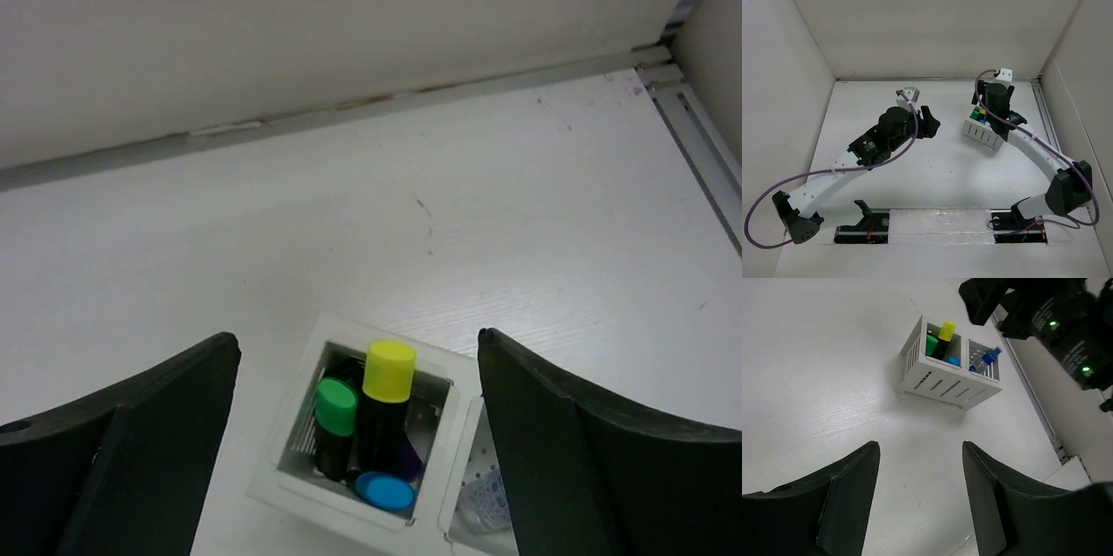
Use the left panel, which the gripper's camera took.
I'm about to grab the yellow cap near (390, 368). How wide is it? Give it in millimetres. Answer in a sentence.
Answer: The span of the yellow cap near (390, 368) from edge to edge is 26 millimetres.
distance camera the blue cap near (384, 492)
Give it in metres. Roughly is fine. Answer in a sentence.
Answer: Along the camera's viewing axis, the blue cap near (384, 492) is 0.22 metres out.
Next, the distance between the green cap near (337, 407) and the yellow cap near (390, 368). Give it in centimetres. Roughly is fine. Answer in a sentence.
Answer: The vector from the green cap near (337, 407) to the yellow cap near (390, 368) has a length of 4 centimetres.
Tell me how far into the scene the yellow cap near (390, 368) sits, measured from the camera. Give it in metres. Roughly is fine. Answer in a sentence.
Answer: Seen from the camera, the yellow cap near (390, 368) lies at a depth of 0.23 metres.
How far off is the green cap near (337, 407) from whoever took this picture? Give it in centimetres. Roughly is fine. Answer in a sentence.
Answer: The green cap near (337, 407) has a depth from the camera of 25 centimetres.
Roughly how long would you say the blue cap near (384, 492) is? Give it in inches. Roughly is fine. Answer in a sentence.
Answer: The object referred to as the blue cap near (384, 492) is roughly 1 inch long.
